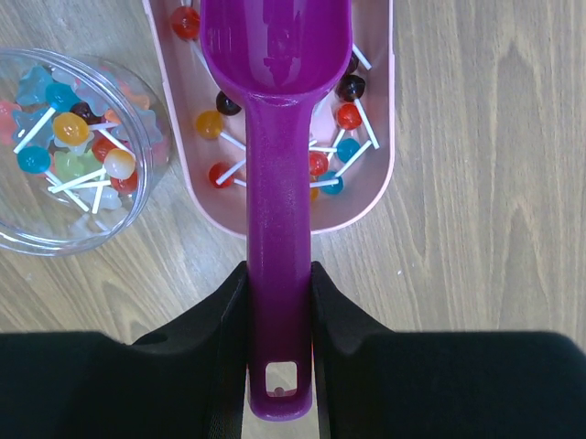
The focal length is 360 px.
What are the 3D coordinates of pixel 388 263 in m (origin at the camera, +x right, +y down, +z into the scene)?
(0.066, 0.030, 0.256)

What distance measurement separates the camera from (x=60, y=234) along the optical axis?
216 mm

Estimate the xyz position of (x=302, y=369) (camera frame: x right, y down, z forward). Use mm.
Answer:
(2, 50, 120)

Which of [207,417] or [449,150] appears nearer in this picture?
[207,417]

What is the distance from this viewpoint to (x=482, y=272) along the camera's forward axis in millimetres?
270

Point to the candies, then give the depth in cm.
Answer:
[347,115], 19.4 cm

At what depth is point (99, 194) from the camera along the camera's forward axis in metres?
0.189

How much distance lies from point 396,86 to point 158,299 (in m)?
0.203

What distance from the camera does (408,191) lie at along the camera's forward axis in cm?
23.4

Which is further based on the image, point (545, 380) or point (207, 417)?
point (207, 417)

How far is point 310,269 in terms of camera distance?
0.130m

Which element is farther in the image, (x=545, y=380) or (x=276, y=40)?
(x=276, y=40)

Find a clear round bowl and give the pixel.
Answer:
(69,151)

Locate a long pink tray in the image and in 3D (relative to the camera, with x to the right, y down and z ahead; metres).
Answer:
[384, 137], at (0.046, -0.043, 0.186)

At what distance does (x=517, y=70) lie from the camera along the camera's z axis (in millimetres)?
210

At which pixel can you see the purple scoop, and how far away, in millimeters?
[276, 183], 126 millimeters

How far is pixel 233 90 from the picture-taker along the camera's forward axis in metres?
0.130

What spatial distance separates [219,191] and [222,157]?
2.0cm

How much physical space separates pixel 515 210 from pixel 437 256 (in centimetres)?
6.3

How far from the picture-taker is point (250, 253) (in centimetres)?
12.7

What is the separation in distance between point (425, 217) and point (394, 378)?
0.224 metres
